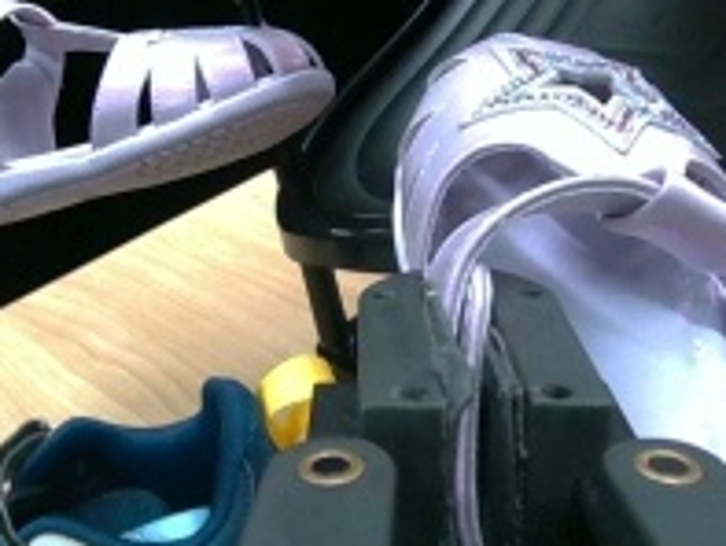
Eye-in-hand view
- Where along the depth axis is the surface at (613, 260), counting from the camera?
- That's 141 mm.
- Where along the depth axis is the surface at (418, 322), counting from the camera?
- That's 95 mm.
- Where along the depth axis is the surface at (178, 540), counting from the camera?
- That's 242 mm.
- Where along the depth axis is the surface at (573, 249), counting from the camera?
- That's 141 mm.
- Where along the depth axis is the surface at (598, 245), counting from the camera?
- That's 141 mm.
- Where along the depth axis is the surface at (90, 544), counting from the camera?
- That's 236 mm.
